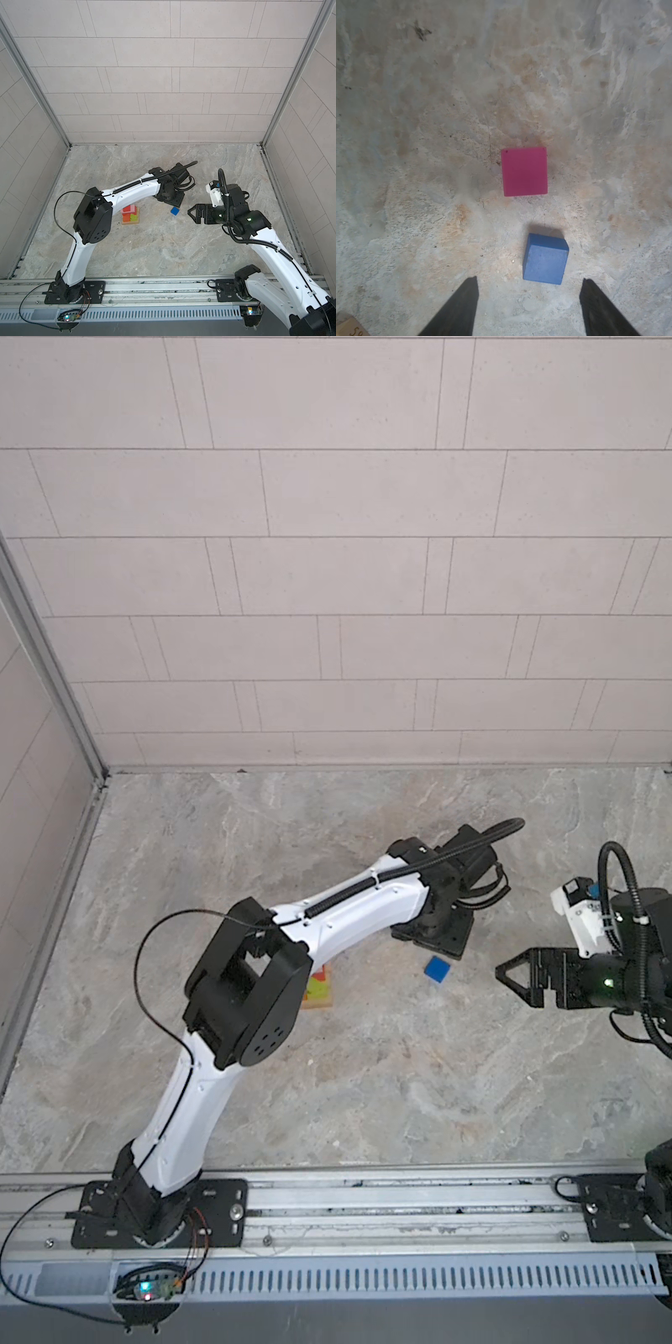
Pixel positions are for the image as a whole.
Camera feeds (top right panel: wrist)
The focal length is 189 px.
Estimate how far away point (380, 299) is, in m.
0.153
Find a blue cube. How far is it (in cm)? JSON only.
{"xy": [545, 259], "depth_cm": 13.8}
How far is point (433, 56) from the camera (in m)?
0.123
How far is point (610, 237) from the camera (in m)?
0.154
